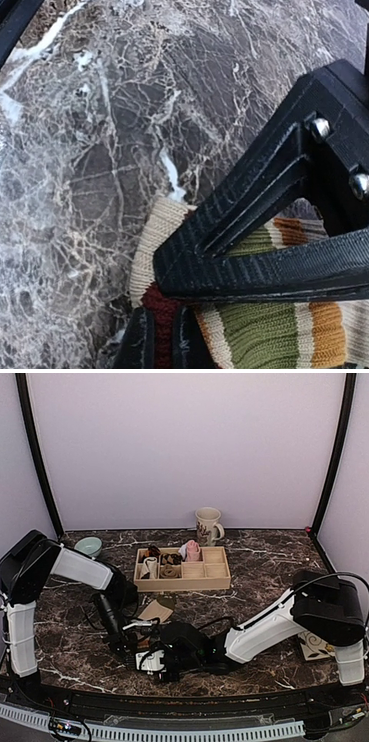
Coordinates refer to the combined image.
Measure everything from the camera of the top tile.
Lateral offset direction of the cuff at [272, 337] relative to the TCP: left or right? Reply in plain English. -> From the hand's current position, the cuff at [272, 337] is to the right.
